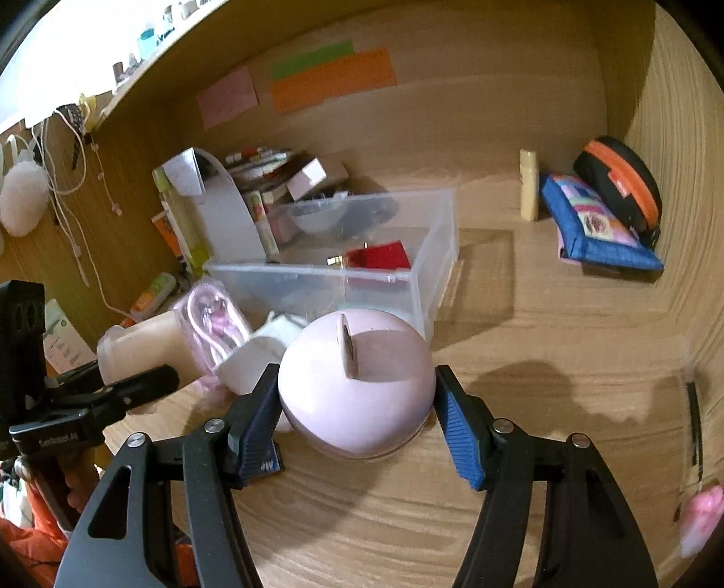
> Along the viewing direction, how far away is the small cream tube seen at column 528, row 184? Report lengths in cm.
30.9 centimetres.
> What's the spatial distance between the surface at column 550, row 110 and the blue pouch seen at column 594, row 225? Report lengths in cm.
20.2 centimetres.
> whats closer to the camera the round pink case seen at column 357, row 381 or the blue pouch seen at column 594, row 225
The round pink case.
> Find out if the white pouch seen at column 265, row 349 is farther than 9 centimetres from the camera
Yes.
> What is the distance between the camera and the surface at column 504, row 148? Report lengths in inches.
13.1 inches.
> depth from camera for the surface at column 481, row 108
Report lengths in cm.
30.7 centimetres.
